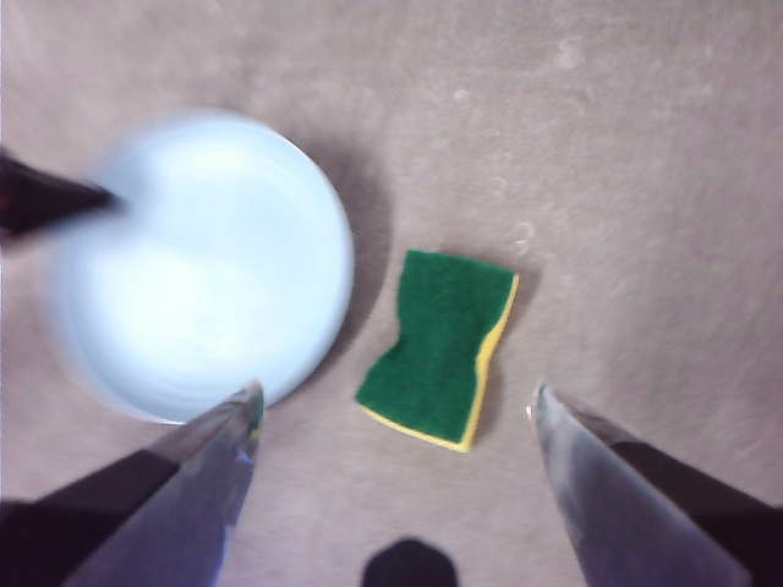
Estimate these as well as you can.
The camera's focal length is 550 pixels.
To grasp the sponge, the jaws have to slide right.
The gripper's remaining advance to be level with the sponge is 6 inches.
